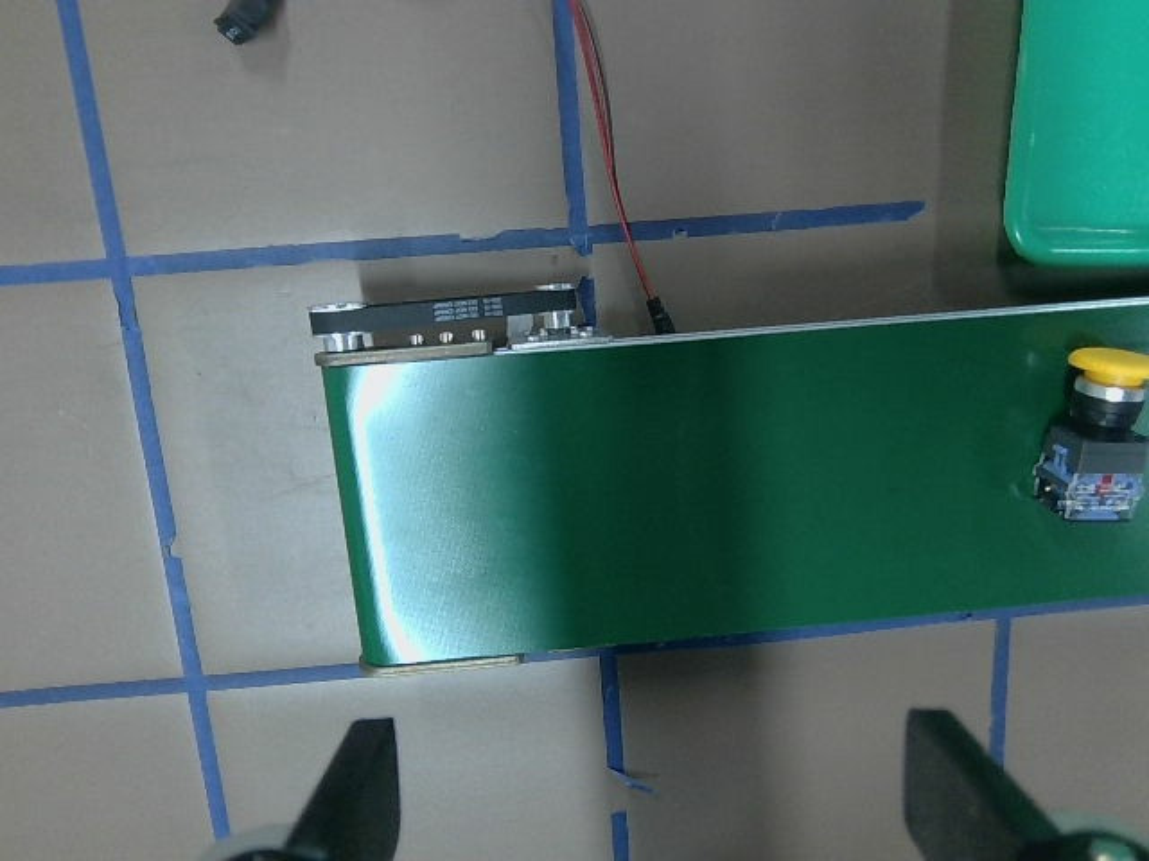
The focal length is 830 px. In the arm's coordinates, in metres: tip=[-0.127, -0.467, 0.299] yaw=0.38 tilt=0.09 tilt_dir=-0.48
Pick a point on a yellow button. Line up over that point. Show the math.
Yellow button: pixel (1106, 366)
Going straight down, the gripper lands at: (578, 465)
Gap right in the picture ~ 0.244 m
Gap up in the picture ~ 0.040 m
Picture right, in the arm's axes = (cos(yaw), sin(yaw)) = (cos(0.38), sin(0.38)) = (0.929, 0.371)
Picture up, in the arm's axes = (-sin(yaw), cos(yaw)) = (-0.371, 0.929)
Move = gap right * picture right + gap up * picture up = 0.244 * (0.929, 0.371) + 0.040 * (-0.371, 0.929) = (0.212, 0.128) m
Goal = tip + move = (-0.127, -0.467) + (0.212, 0.128) = (0.085, -0.339) m
Length of the move = sqrt(0.212**2 + 0.128**2) = 0.248 m
Already lined up (within 0.02 m)? 0.248 >= 0.02, so no
